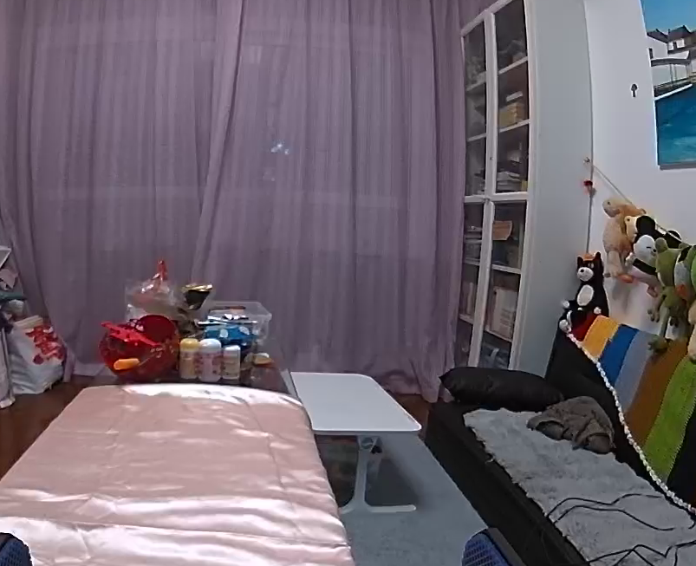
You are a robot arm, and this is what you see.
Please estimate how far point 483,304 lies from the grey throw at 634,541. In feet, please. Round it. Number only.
5
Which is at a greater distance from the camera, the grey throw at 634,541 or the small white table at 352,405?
small white table
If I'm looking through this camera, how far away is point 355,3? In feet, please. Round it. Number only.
9
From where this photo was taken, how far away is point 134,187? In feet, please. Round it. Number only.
8
